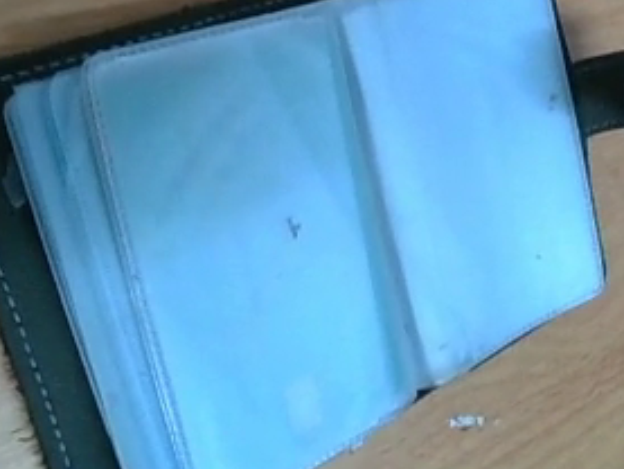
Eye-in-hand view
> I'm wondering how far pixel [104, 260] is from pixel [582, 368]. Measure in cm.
15 cm
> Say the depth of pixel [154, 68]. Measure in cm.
16 cm
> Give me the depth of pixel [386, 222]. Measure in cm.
19 cm
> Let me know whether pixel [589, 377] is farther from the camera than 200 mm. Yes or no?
Yes
